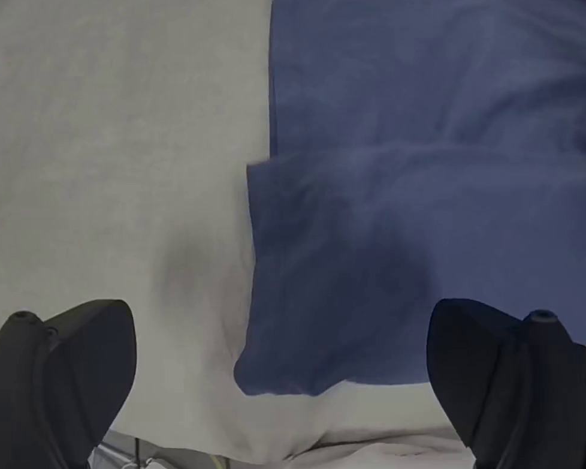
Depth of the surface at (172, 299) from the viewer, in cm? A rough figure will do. Approx. 19 cm
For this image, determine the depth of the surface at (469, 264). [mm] Approx. 185 mm
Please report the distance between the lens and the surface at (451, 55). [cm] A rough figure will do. Approx. 23 cm
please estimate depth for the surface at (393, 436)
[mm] Approx. 172 mm
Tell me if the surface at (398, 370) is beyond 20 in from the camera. No
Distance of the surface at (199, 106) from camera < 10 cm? No
